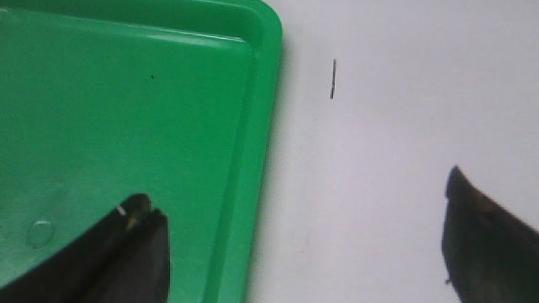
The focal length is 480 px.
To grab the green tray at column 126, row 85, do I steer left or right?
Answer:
Left, that's it.
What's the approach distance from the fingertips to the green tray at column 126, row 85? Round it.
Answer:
Approximately 24 cm.
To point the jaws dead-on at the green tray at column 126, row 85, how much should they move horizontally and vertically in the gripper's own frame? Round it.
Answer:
Go 13 cm left and 5 cm down.
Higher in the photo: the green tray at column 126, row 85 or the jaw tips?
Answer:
The green tray at column 126, row 85 is higher in the photo.
